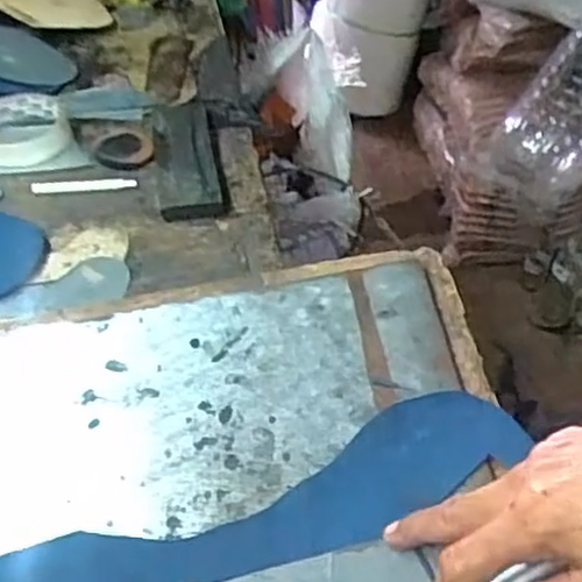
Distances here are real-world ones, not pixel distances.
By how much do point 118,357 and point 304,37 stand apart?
70.3cm

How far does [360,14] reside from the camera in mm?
2087

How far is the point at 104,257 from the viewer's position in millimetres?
629

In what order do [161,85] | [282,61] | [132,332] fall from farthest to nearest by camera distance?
[282,61]
[161,85]
[132,332]

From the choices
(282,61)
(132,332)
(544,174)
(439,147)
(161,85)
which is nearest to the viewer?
(132,332)

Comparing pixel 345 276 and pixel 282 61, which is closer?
pixel 345 276

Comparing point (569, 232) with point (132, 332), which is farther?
point (569, 232)

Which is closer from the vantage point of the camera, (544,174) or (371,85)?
(544,174)

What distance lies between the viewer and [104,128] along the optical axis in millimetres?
766

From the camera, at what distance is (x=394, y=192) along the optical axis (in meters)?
2.089

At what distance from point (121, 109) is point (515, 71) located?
144.4 cm

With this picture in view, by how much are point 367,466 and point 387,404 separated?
46mm

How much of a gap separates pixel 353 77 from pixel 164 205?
49.9 centimetres

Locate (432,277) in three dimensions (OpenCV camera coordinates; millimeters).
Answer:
(100, -9, 552)

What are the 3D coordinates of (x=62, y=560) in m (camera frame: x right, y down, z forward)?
(-0.125, 0.147, 0.431)

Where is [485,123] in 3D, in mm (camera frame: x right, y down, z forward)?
(453, -387, 1833)

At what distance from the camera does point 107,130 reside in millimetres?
759

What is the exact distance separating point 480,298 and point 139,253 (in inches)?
50.89

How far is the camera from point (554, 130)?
1.664 metres

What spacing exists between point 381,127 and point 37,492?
76.00 inches

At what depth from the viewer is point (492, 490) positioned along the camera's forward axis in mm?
370

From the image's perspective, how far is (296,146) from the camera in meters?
1.195

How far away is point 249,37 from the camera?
1.078 metres
